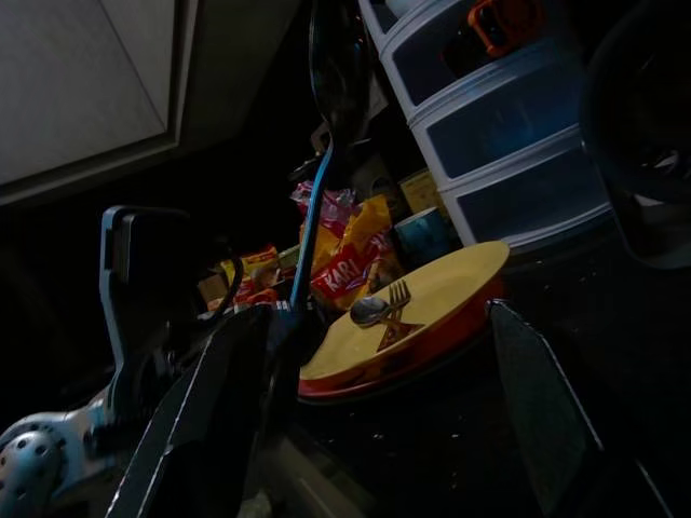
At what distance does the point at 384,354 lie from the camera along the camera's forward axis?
0.320m

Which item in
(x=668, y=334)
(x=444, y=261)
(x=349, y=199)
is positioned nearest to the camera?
(x=668, y=334)

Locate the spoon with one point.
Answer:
(325,163)

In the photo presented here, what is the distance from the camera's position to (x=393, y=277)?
65.2 cm

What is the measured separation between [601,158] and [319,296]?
429 millimetres

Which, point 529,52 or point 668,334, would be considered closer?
point 668,334

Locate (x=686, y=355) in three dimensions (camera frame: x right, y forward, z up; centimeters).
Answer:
(18.8, 23.9, -5.9)

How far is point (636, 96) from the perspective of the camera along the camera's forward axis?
345 millimetres

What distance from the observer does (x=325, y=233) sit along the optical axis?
0.667 meters

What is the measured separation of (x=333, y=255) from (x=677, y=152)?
42.9 centimetres

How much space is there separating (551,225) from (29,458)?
54.3 centimetres

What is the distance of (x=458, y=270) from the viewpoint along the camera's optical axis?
18.08 inches

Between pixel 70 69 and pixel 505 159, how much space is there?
950mm

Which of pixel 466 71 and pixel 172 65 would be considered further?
pixel 172 65

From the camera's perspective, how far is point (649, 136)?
1.128 ft

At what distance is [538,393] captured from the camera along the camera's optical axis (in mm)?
81

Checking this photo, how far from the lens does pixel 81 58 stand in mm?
953

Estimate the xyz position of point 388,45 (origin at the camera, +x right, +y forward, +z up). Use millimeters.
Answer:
(58, 576, 268)
